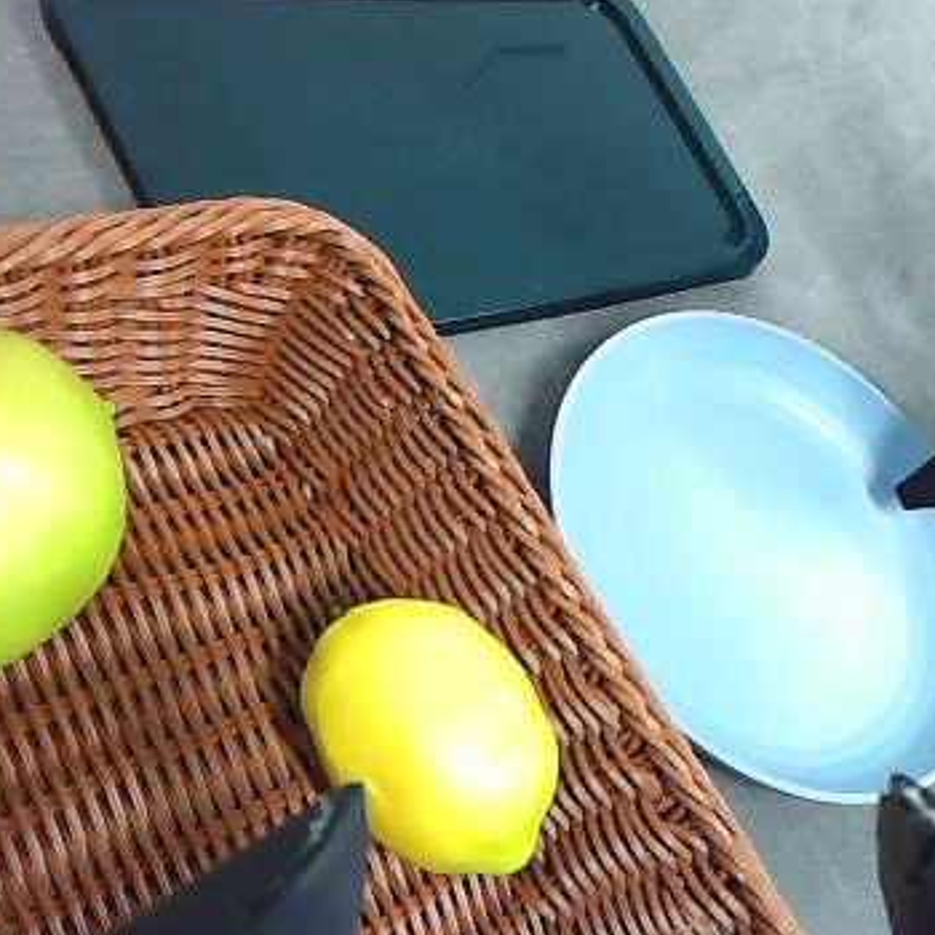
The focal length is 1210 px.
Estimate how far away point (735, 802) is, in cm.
41.4
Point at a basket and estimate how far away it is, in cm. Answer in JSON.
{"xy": [634, 816], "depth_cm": 33.6}
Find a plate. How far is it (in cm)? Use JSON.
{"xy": [874, 709], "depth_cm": 46.5}
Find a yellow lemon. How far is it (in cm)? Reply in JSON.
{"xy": [431, 733], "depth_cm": 29.7}
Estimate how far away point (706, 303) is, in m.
0.519
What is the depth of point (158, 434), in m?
0.356
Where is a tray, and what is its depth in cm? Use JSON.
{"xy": [394, 124], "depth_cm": 46.8}
